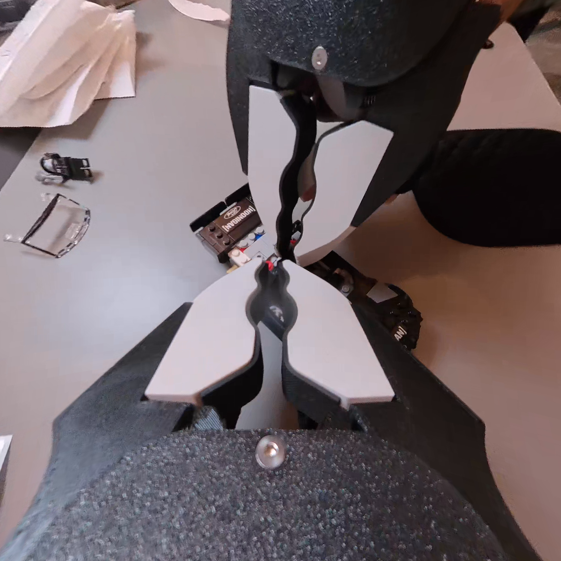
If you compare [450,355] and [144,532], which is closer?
[144,532]

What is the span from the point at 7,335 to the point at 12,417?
0.178 feet

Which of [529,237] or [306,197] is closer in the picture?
[306,197]

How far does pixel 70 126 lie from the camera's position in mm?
247

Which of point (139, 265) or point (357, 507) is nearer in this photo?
point (357, 507)

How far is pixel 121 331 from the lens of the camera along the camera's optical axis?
0.169m

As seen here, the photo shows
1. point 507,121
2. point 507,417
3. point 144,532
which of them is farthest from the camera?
point 507,121

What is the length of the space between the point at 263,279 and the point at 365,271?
0.361 ft

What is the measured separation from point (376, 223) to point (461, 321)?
100mm

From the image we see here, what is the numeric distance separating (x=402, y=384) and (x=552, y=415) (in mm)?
183

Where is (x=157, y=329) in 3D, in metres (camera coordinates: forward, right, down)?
(0.081, -0.041, 0.016)

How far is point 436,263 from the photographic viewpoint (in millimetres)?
207

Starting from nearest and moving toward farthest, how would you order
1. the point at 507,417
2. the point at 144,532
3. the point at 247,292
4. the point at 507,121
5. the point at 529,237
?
the point at 144,532, the point at 247,292, the point at 507,417, the point at 529,237, the point at 507,121

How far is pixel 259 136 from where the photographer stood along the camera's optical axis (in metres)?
0.117

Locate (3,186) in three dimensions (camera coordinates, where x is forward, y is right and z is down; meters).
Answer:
(0.212, -0.242, -0.082)

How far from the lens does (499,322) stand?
7.45 inches

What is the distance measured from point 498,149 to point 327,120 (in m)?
0.210

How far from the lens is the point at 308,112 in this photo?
0.111 m

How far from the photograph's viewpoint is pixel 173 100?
273 mm

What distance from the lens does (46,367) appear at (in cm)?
15.7

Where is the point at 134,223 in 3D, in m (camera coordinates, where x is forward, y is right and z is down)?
(0.206, -0.123, -0.048)

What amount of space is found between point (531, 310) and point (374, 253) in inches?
4.86

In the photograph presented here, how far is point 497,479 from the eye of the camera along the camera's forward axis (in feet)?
0.488
